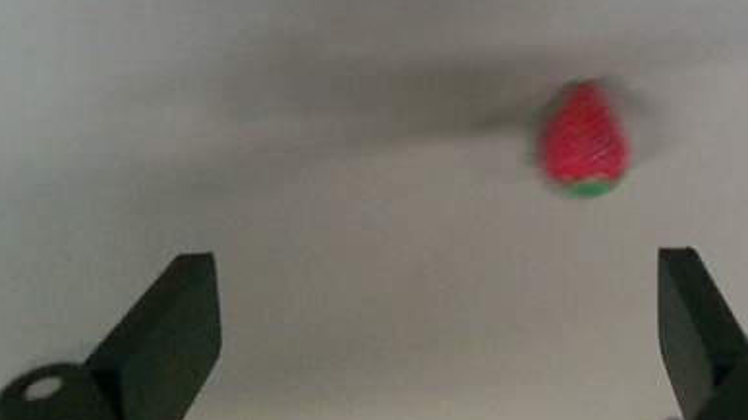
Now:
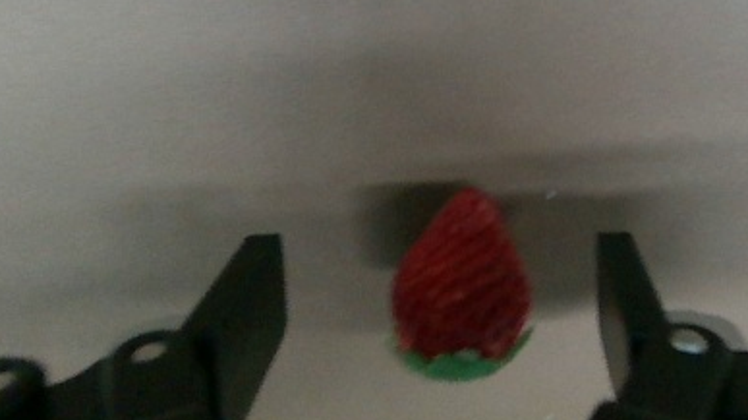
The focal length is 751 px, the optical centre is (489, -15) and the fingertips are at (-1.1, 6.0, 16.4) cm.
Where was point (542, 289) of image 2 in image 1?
[636, 144]
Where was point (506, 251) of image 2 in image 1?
[611, 126]
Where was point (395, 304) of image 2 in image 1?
[539, 153]
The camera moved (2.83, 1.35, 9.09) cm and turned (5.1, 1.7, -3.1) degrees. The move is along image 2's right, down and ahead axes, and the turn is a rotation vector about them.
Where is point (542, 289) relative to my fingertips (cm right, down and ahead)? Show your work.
Match in image 1: (636, 144)
Lens distortion: small
Corrected for the turn = (636, 144) rotated by (-5.1, -1.7, 3.1) degrees = (605, 222)
Parallax in y = 222 − 289 = -67 px
Pixels from centre = 222 − (-15) = 237 px
Depth = (focal length × move down − pixels from centre × move ahead) ÷ parallax = (751 × 1.35 − 237 × 9.09) ÷ (-67) = (1013.85 − 2154.33) ÷ (-67) = -1140.48 ÷ (-67) = 17.0 cm
Right of the camera = (x − centre x) × depth ÷ focal length = (542 − 489) × 17.0 ÷ 751 = 1.2 cm
Down from the camera = (y − centre y) × depth ÷ focal length = (289 − (-15)) × 17.0 ÷ 751 = 6.9 cm
From the fingertips = (right, down, depth) − fingertips = (1.2, 6.9, 17.0) − (-1.1, 6.0, 16.4) = (2.3, 0.9, 0.6) cm
Between the fingers? maybe
